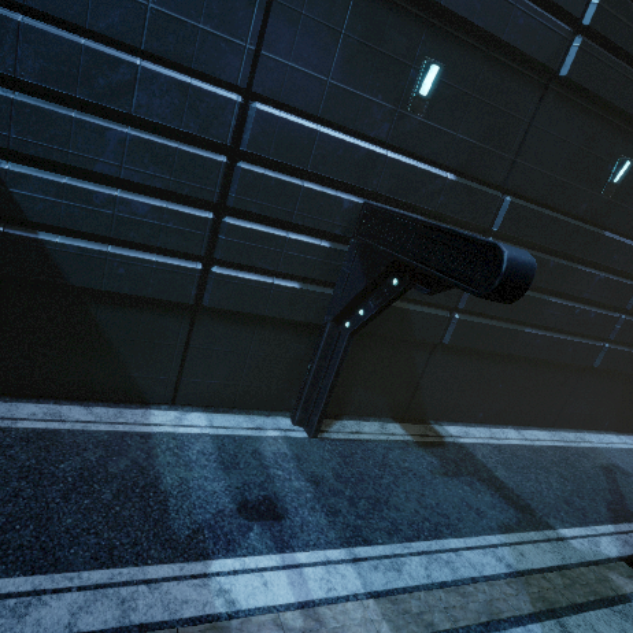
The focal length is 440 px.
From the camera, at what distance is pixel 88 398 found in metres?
7.95

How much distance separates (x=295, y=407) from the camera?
962cm

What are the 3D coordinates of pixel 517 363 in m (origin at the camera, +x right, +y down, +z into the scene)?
(5.47, 1.32, 12.64)

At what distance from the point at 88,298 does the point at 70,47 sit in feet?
12.3

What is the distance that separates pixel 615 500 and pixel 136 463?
11.3m

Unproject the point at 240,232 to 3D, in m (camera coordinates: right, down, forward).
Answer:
(-1.39, -1.50, 7.74)

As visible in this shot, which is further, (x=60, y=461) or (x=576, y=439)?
(x=576, y=439)

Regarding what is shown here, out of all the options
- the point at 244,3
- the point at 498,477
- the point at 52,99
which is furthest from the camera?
the point at 498,477

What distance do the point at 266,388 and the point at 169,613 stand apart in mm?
5006

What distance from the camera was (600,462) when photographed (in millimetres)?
13294

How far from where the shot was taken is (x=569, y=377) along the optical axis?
1387 centimetres

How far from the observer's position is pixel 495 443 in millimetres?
12198

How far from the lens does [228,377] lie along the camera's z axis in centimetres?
903

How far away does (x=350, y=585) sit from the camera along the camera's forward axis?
618cm

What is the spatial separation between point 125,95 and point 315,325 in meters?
5.35

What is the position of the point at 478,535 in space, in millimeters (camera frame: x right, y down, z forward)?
(2908, 3979, 8223)

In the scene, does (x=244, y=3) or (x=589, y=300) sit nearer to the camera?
(x=244, y=3)

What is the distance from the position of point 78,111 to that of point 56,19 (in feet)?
4.03

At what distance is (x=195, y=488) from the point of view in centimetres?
686

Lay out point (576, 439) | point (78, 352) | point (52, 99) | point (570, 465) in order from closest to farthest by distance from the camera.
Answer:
point (52, 99)
point (78, 352)
point (570, 465)
point (576, 439)

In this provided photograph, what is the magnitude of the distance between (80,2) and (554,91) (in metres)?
8.98

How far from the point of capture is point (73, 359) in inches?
298

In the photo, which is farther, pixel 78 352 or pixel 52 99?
pixel 78 352
